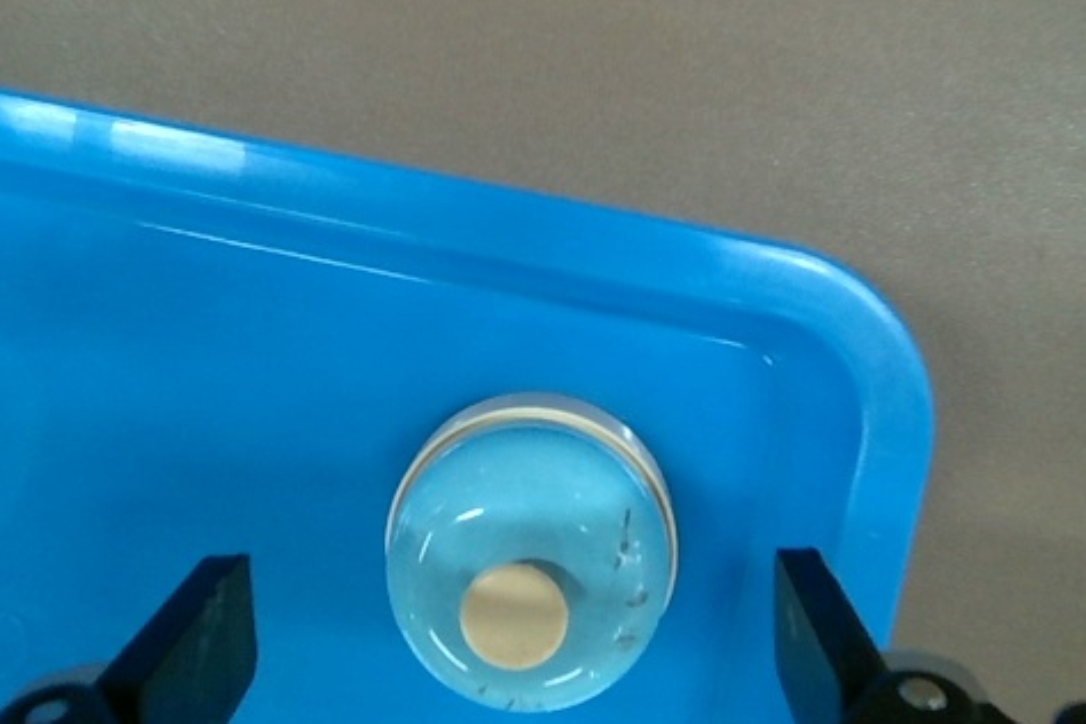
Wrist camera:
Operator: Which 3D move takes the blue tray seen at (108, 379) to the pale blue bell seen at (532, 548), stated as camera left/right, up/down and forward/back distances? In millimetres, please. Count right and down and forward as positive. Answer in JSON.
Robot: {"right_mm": 102, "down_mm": 25, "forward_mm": -41}
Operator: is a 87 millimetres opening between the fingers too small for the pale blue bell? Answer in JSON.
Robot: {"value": false}
